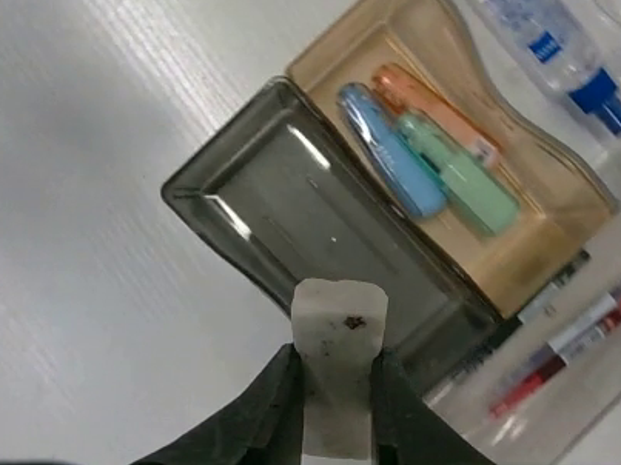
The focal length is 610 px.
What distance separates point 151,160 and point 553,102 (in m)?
0.236

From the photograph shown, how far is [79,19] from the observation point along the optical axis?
34.7cm

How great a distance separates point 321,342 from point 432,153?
0.217 metres

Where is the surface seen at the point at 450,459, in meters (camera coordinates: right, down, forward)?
(0.019, 0.030, 0.078)

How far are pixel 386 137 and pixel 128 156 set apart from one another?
0.468ft

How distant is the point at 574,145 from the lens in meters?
0.356

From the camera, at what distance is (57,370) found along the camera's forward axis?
13.68 inches

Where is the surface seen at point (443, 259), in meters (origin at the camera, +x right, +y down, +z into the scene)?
(0.067, 0.014, 0.302)

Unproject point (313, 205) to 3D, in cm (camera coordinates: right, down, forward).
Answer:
(0.2, -1.5, 34.9)

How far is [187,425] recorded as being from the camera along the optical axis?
35.0 centimetres

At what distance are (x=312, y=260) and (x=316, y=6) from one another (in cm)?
14.3

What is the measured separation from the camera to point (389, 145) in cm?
33.6

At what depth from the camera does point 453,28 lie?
292mm

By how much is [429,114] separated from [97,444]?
26.5 cm

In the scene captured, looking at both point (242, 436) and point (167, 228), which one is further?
point (167, 228)

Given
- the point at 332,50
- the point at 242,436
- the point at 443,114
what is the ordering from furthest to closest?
the point at 443,114 > the point at 332,50 > the point at 242,436

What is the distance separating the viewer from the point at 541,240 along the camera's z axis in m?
0.344

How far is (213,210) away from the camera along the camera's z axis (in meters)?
0.346

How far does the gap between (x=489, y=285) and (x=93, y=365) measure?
0.764 ft

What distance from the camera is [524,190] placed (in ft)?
1.164

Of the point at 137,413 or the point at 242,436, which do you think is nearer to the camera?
the point at 242,436

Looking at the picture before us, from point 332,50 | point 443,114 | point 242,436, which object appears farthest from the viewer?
point 443,114

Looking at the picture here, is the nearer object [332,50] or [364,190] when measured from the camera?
[332,50]
